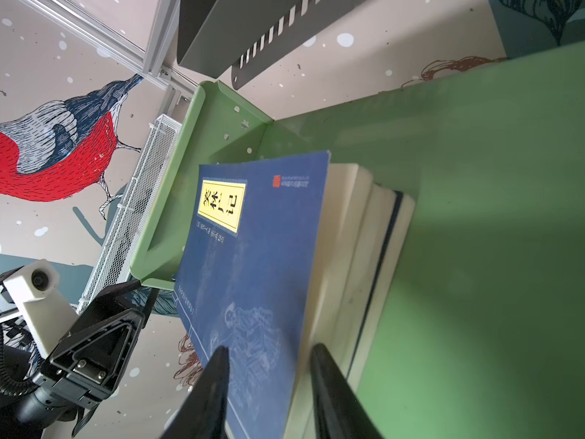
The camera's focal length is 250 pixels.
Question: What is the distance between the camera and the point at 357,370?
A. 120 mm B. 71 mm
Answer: A.

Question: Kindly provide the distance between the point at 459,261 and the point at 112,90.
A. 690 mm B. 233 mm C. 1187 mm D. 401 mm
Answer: A.

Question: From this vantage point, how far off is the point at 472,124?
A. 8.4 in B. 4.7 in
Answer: B.

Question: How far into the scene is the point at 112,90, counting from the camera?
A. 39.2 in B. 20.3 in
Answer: B.

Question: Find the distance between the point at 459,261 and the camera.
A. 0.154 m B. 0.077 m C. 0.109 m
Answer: C.

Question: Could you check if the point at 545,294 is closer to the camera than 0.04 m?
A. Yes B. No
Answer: B.

